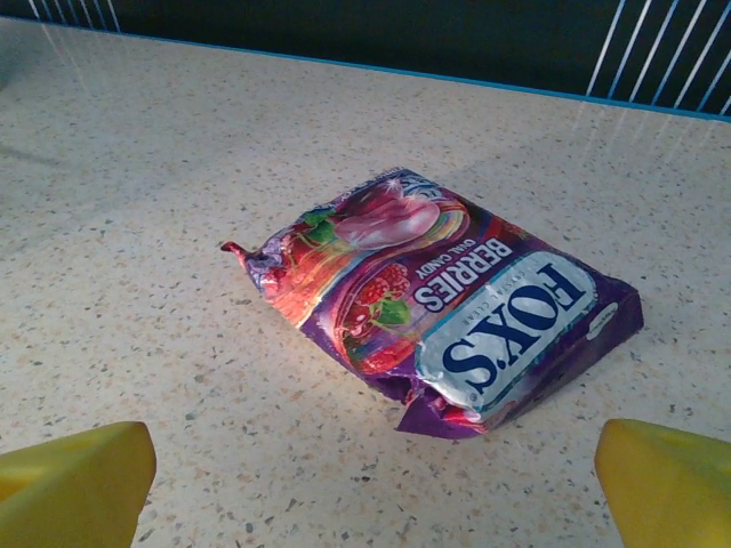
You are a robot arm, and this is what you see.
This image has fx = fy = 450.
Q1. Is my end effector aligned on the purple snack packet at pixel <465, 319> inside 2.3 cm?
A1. Nope

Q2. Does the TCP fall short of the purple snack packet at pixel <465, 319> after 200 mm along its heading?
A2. Nope

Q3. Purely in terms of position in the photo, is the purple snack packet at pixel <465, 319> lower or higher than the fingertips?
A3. Higher

